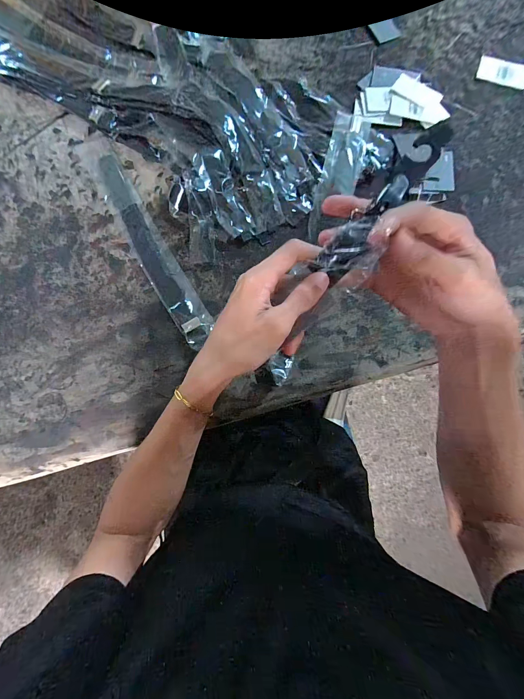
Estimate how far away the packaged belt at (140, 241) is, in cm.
45.7
